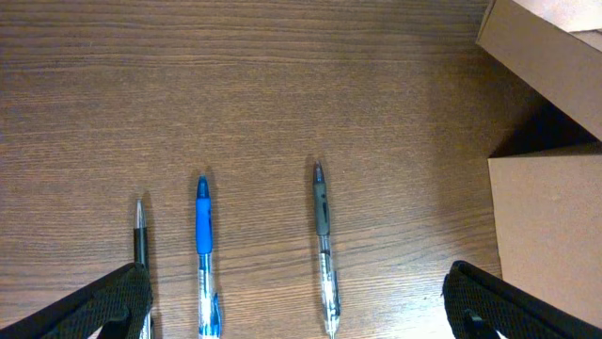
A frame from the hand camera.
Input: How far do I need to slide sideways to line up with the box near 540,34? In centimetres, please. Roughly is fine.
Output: Right: 16 centimetres.
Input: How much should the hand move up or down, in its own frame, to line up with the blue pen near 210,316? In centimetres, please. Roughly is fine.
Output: Down: 13 centimetres.
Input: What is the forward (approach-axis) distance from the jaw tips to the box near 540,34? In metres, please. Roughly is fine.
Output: 0.15 metres.
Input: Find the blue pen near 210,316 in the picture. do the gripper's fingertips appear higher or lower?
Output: Higher.
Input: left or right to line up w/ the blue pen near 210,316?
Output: Left.
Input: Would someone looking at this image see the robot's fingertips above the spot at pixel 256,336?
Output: Yes.
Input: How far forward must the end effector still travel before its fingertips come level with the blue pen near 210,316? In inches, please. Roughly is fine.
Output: 3 inches.
